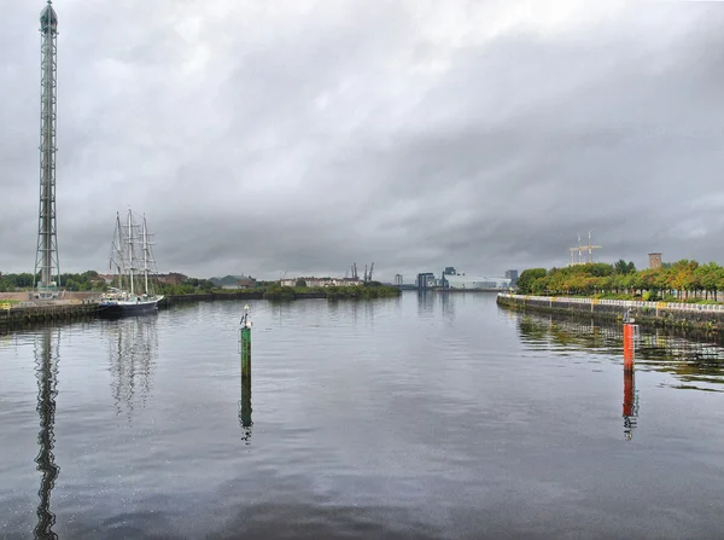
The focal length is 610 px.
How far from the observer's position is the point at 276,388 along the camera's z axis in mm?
33344

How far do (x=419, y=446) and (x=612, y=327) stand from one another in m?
64.2

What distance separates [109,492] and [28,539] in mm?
3122

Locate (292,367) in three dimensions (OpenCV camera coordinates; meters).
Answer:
(-4.81, 6.78, 42.22)

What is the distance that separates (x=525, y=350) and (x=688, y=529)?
3926 centimetres

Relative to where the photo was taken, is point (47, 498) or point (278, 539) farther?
point (47, 498)

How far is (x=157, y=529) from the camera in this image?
14.4 metres

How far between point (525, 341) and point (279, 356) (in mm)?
27084

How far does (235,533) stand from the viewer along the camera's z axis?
14.1m

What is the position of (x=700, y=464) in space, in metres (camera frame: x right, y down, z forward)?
(10.62, 6.10, 19.09)

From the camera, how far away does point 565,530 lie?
46.5 ft

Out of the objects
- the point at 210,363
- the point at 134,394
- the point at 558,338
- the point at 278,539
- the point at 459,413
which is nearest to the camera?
the point at 278,539

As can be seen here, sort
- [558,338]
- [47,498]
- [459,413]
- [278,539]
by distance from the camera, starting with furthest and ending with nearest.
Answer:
[558,338] → [459,413] → [47,498] → [278,539]

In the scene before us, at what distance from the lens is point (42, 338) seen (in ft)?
209

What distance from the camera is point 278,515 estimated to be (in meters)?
15.3

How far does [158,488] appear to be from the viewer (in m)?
17.1

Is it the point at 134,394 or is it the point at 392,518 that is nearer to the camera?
the point at 392,518

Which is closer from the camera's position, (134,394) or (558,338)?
(134,394)

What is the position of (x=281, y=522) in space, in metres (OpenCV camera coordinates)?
(-1.95, 6.14, 14.80)

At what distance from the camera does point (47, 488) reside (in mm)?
17156

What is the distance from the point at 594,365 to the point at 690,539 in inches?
1181

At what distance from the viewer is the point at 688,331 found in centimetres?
6738

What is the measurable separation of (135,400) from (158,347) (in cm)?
2863
